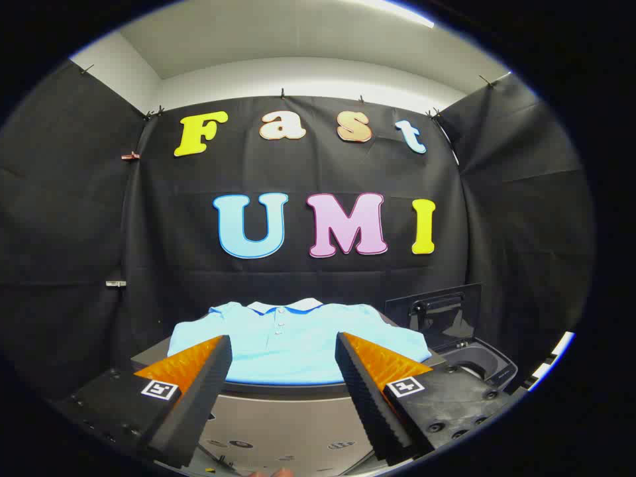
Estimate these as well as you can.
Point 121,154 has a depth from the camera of 682 millimetres.
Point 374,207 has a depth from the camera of 995 millimetres.
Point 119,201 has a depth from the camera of 719 millimetres.
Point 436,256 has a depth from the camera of 1006 millimetres.
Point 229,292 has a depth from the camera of 867 millimetres.
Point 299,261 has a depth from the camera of 922 millimetres.
